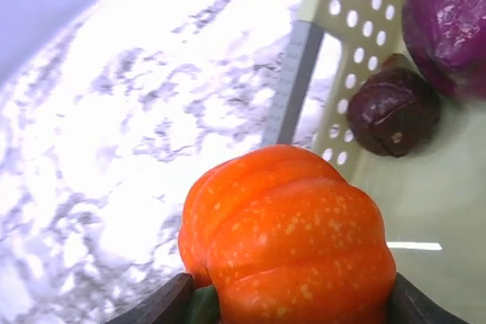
To grasp the dark purple fruit, the gripper must open about 48 millimetres.
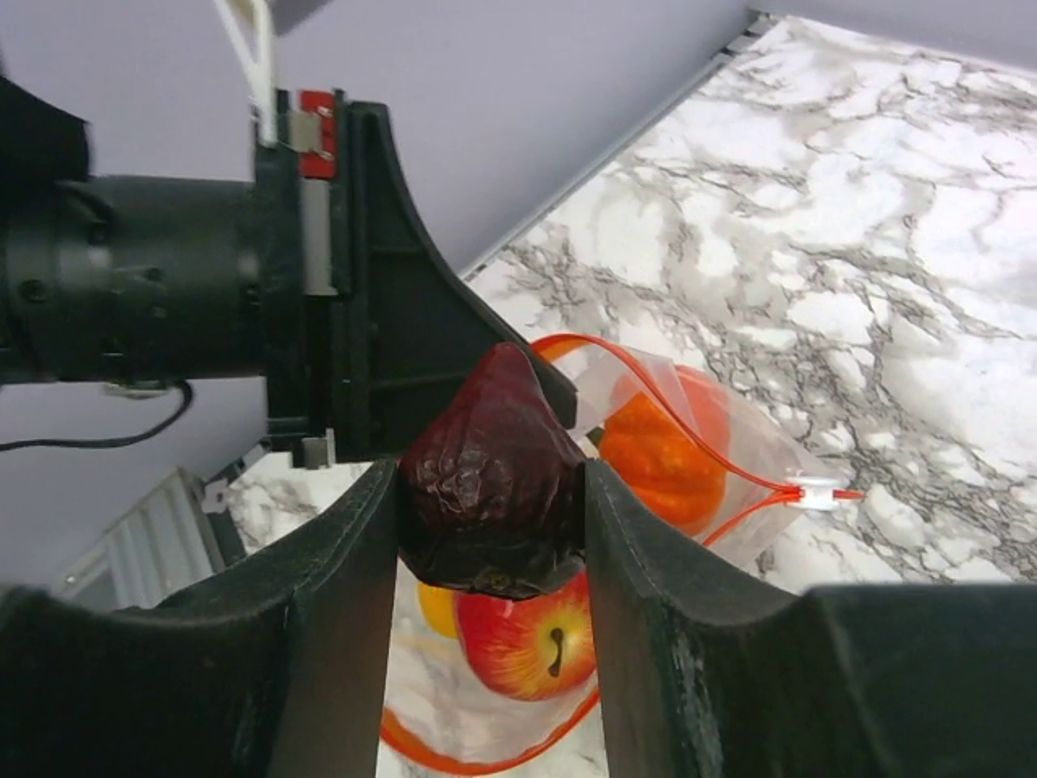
To grasp the red fruit at 491,501, the gripper must open about 39 millimetres.
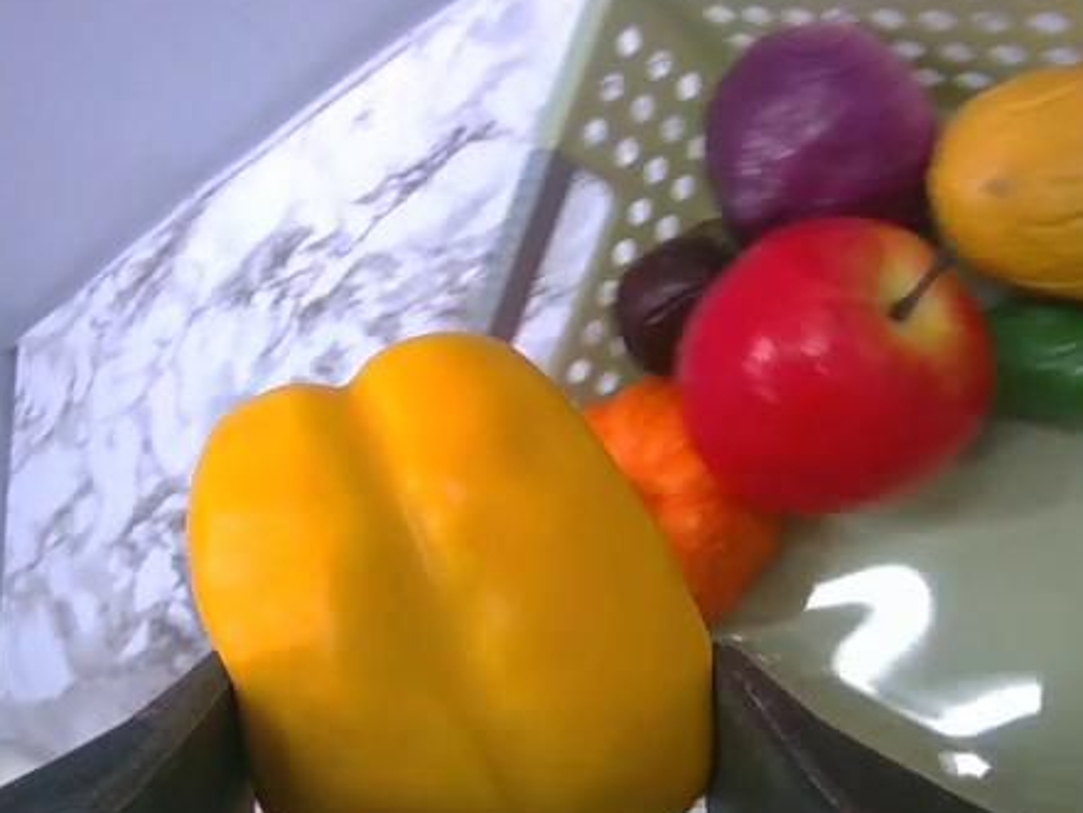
To grasp the glossy red apple, the gripper must open about 79 millimetres.
